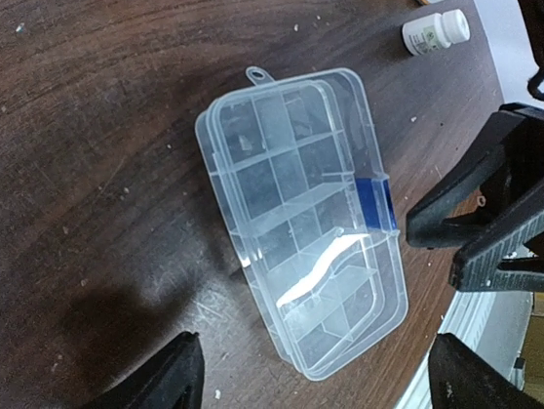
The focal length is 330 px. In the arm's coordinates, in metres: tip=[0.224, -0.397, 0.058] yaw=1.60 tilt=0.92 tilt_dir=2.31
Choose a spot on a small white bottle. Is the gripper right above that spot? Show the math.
Small white bottle: at (434, 32)
Going straight down, the gripper lands at: (234, 319)
Error right in the picture ≈ 0.139 m
Error up in the picture ≈ 0.183 m
Picture right, in the arm's axes = (cos(yaw), sin(yaw)) = (cos(1.60), sin(1.60)) = (-0.029, 1.000)
Picture up, in the arm's axes = (-sin(yaw), cos(yaw)) = (-1.000, -0.029)
Move = error right · picture right + error up · picture up = 0.139 · (-0.029, 1.000) + 0.183 · (-1.000, -0.029) = (-0.187, 0.134) m
New position = tip + move = (0.224, -0.397) + (-0.187, 0.134) = (0.037, -0.263) m
Length of the move = √((-0.187)² + 0.134²) = 0.230 m
Lined up (within 0.02 m)? 0.230 ≥ 0.02, so no
